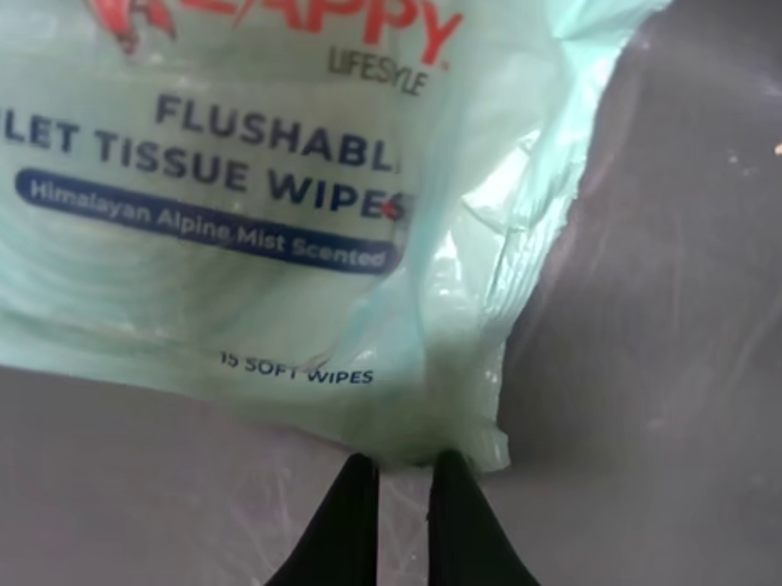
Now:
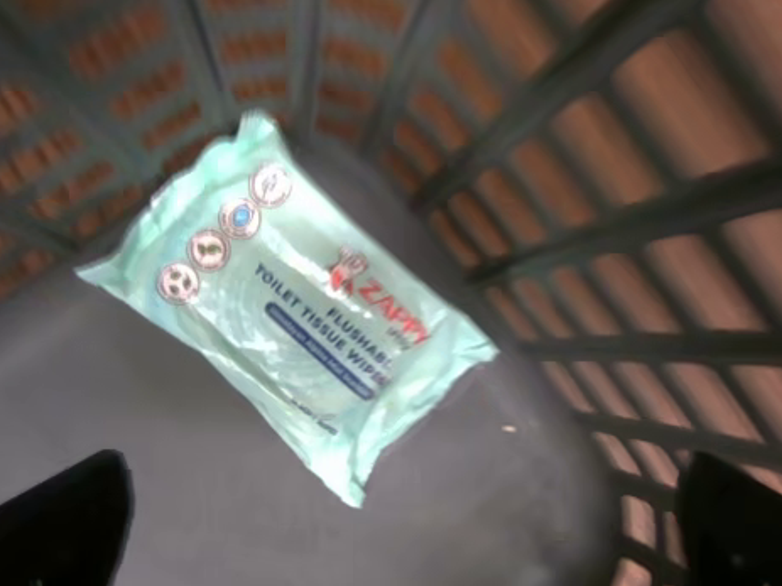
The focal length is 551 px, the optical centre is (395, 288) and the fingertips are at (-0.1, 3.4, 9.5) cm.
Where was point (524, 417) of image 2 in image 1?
out of view
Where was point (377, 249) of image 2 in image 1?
out of view
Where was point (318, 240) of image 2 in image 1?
out of view
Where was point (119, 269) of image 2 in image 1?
out of view
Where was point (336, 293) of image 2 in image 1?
[140, 48]
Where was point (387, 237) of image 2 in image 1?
out of view
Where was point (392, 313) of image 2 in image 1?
[308, 4]
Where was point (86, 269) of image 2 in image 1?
out of view
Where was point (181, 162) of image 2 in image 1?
out of view
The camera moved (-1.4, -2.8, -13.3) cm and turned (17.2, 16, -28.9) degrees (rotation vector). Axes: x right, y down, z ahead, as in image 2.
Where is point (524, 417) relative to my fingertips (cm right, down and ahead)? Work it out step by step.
Match in image 1: out of view, so can't triangulate
Depth ≈ 23.1 cm
Right of the camera = (x − centre x) × depth / focal length = (524 − 395) × 23.1 / 551 = 5.4 cm
Down from the camera = (y − centre y) × depth / focal length = (417 − 288) × 23.1 / 551 = 5.4 cm
From the fingertips = (right, down, depth) − fingertips = (5.4, 5.4, 23.1) − (-0.1, 3.4, 9.5) = (5.5, 2.0, 13.6) cm
Between the fingers? no
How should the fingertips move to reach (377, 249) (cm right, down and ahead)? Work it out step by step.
Match in image 1: out of view, so can't triangulate
Depth ≈ 20.5 cm
Right of the camera = (x − centre x) × depth / focal length = (377 − 395) × 20.5 / 551 = -0.7 cm
Down from the camera = (y − centre y) × depth / focal length = (249 − 288) × 20.5 / 551 = -1.5 cm
From the fingertips = (right, down, depth) − fingertips = (-0.7, -1.5, 20.5) − (-0.1, 3.4, 9.5) = (-0.6, -4.9, 11.0) cm
Between the fingers? no
